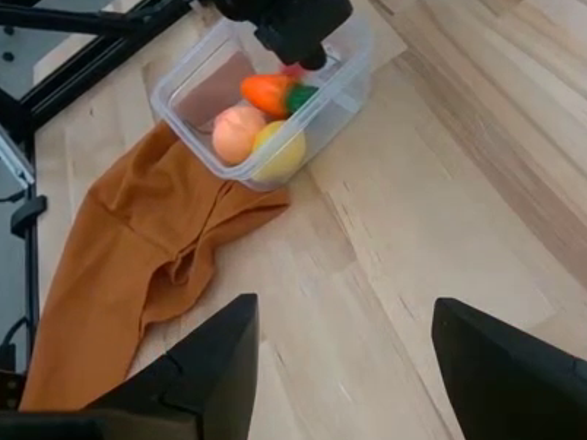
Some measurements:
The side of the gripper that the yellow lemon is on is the left.
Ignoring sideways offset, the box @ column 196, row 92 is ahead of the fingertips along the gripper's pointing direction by 0.400 meters.
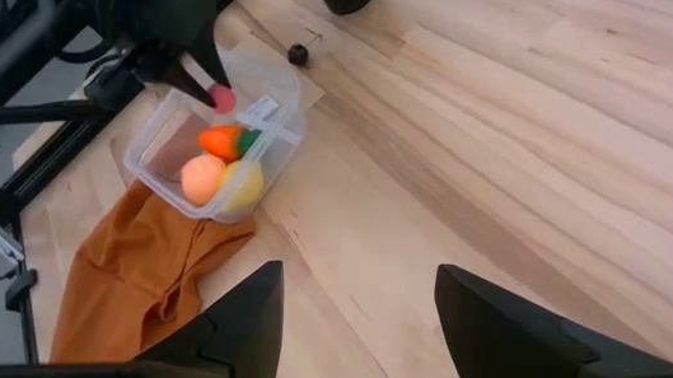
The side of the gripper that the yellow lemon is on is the left.
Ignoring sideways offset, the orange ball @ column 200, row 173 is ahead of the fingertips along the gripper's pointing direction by 0.317 meters.
